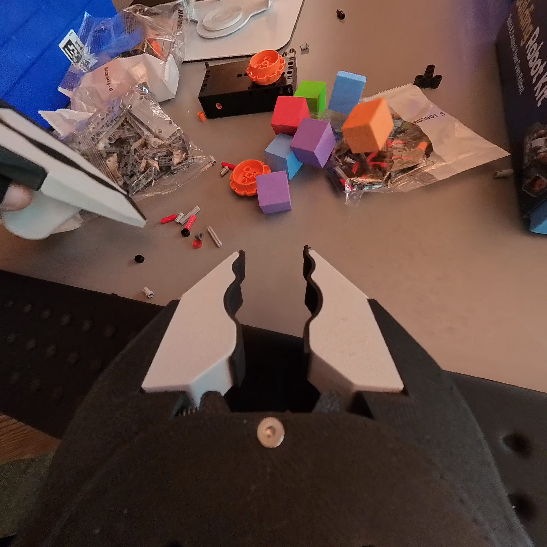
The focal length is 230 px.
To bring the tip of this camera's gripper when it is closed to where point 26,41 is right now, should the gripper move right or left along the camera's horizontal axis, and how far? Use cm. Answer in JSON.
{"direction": "left", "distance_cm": 31.0}

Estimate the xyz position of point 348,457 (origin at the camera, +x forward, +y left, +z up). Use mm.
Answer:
(46, -15, -37)

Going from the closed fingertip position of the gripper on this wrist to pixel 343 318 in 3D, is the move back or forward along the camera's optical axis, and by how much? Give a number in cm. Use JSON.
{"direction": "back", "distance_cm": 6.8}

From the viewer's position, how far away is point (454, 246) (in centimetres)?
16.7

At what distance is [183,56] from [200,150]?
18.2 centimetres

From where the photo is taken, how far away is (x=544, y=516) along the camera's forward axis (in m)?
0.097

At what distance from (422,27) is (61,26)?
1.562ft

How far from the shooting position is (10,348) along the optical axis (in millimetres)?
178

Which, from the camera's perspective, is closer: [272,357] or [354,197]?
[272,357]

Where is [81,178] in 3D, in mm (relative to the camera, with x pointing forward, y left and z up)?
(151, 127, 63)

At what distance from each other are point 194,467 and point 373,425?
38 mm

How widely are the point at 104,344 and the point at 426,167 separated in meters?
0.281

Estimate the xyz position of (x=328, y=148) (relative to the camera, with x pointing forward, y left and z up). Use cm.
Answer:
(19.4, -4.7, 10.5)

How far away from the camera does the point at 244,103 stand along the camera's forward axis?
0.838ft

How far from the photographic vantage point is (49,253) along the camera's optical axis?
23.9 cm

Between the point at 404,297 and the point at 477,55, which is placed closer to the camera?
the point at 404,297

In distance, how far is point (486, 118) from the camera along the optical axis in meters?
0.203

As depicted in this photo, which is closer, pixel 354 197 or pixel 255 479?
pixel 255 479

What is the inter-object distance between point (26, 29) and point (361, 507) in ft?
1.742

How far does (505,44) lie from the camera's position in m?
0.216

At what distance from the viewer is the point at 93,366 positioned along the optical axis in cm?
15.8

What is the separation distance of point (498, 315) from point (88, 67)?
0.553 m

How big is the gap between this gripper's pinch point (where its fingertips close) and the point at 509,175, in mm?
195

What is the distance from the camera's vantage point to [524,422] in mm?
109

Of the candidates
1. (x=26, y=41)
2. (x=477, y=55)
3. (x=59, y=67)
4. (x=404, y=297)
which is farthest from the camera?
(x=59, y=67)

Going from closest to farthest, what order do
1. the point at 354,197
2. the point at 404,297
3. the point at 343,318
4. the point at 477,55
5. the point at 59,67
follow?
the point at 343,318 < the point at 404,297 < the point at 354,197 < the point at 477,55 < the point at 59,67

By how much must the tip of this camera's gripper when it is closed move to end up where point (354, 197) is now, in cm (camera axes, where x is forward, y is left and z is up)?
(4.5, -6.9, 5.1)
